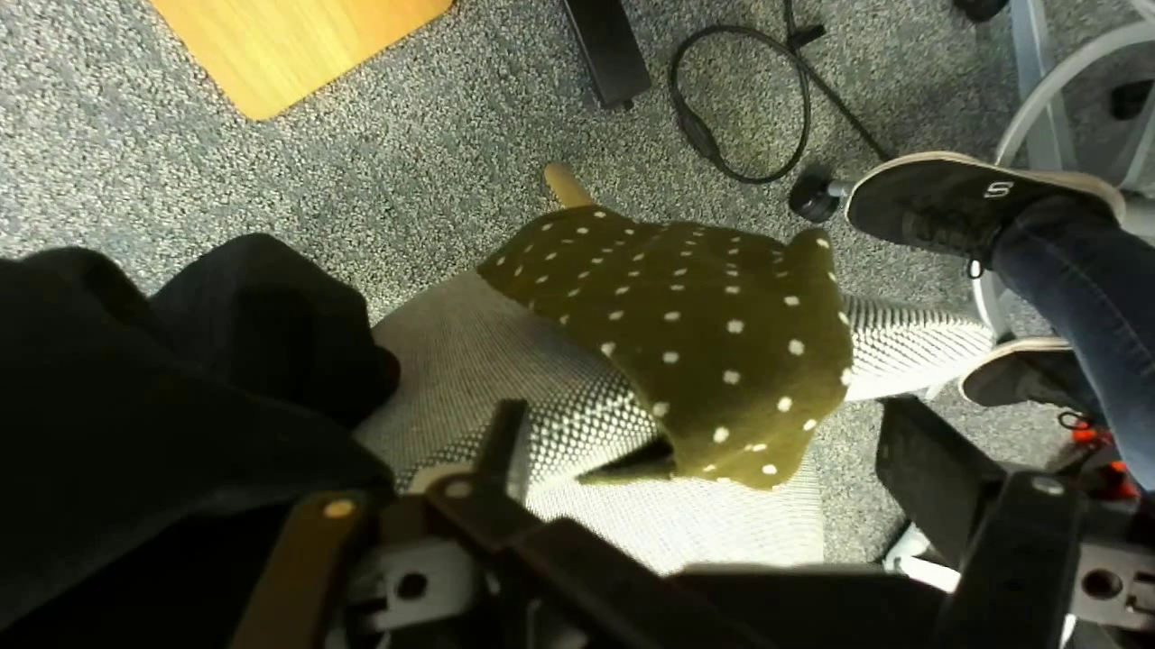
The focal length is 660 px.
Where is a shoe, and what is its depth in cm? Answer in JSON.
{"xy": [936, 201], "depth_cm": 79.5}
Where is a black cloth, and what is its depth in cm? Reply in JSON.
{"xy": [186, 397], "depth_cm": 12.2}
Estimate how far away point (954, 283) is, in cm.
119.1
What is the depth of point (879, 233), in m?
0.895
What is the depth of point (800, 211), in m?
1.030
